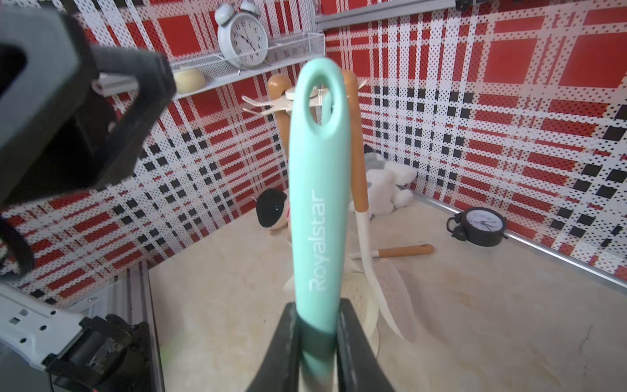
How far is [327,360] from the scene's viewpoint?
63 mm

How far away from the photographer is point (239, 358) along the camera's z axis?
1.351 ft

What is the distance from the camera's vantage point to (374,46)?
0.60 metres

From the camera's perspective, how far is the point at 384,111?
0.69 metres

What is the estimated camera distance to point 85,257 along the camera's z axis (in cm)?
57.2

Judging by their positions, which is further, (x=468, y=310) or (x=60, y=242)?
(x=60, y=242)

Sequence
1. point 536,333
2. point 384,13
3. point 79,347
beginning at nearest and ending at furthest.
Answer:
point 79,347
point 536,333
point 384,13

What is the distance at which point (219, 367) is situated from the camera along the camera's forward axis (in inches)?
16.02

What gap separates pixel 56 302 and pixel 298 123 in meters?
0.88

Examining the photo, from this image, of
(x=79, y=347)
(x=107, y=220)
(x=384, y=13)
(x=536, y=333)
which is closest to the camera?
(x=79, y=347)

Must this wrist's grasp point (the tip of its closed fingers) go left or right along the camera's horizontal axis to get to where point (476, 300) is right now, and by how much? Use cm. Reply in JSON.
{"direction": "right", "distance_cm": 30.9}

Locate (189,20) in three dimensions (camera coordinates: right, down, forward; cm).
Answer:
(-30.2, -38.4, 52.3)

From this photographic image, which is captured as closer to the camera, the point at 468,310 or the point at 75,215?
the point at 468,310

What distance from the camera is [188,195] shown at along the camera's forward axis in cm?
67.2

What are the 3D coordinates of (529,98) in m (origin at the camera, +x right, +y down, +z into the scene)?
(0.410, -0.170, 0.421)

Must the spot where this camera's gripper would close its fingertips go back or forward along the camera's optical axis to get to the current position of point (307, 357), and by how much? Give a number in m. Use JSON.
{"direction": "back", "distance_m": 0.031}

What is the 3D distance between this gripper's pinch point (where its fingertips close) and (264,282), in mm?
479

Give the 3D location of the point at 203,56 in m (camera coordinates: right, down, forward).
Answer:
(-0.288, -0.329, 0.565)

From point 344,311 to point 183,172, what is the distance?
2.261 feet

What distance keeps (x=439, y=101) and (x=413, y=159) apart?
7.37 inches

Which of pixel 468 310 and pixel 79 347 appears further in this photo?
pixel 468 310

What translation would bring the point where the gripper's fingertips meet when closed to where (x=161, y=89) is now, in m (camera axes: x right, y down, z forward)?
(-0.069, -0.093, 0.002)

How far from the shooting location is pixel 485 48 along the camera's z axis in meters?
0.43

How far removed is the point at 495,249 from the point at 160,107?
0.64 m

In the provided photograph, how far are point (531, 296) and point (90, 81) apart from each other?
2.056 ft

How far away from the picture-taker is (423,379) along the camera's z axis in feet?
1.14

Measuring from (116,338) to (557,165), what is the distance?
2.782 feet
